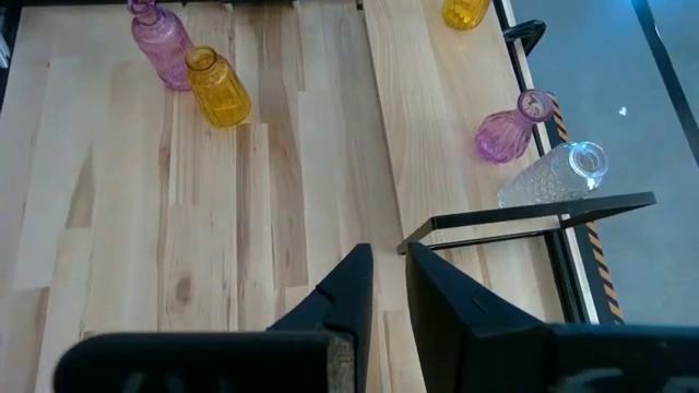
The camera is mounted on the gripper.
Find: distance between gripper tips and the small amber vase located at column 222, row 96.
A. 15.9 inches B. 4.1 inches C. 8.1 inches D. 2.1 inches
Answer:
A
